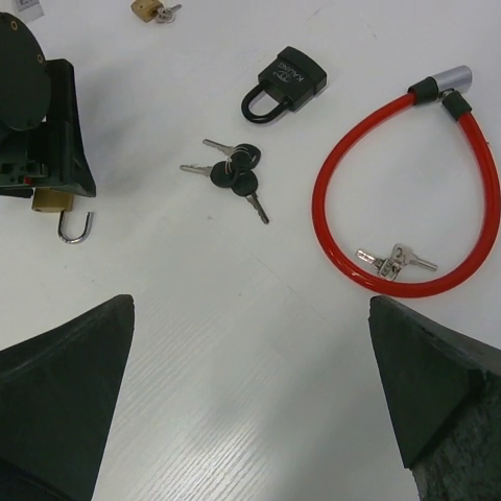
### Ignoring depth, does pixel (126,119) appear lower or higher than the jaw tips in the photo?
In the photo, pixel (126,119) appears higher than the jaw tips.

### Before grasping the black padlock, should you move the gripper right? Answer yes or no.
Yes

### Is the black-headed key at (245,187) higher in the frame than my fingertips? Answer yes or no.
Yes.

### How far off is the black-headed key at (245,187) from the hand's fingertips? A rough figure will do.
Around 26 centimetres to the black-headed key at (245,187).

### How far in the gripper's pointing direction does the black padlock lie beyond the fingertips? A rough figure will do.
32 centimetres along the approach axis.

